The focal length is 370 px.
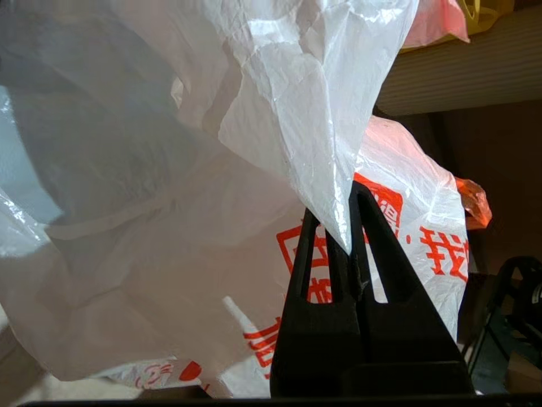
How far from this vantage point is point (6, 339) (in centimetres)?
50.5

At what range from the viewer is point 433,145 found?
1.091m

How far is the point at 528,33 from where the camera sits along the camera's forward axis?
0.511 meters

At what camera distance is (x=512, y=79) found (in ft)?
1.810

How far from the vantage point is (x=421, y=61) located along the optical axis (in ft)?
2.112

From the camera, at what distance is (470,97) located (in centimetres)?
62.1

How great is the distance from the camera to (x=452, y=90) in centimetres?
64.4

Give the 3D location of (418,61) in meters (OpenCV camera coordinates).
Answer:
(0.267, -0.256, 0.649)

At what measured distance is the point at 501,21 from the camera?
0.536 meters

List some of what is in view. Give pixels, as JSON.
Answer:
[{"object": "new bag", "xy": [293, 113]}]
